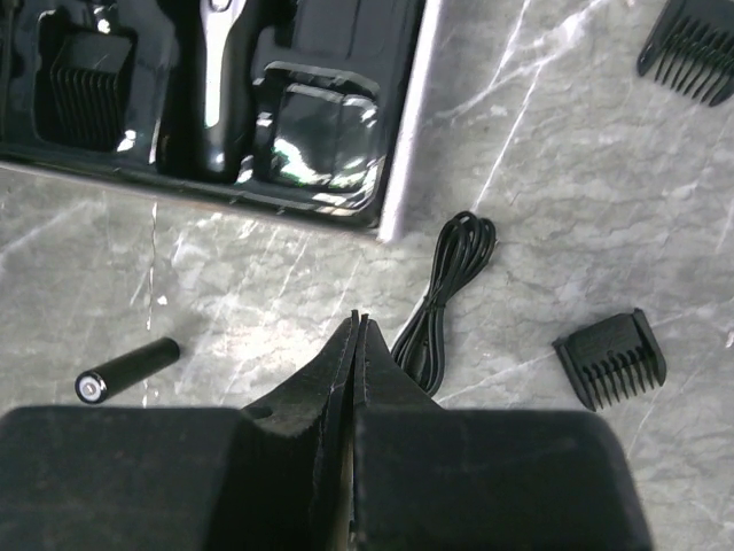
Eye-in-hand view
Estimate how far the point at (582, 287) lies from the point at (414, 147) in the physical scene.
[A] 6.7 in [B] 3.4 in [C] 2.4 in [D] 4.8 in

[D] 4.8 in

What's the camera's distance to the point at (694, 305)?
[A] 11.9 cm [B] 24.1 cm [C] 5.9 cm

[B] 24.1 cm

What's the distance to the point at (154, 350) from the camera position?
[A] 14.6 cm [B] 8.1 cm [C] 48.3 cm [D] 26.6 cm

[D] 26.6 cm

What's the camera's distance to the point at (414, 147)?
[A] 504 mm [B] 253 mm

[B] 253 mm

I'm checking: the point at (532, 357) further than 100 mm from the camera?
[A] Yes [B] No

[A] Yes

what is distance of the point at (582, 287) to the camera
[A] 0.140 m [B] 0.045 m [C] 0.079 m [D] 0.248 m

[D] 0.248 m

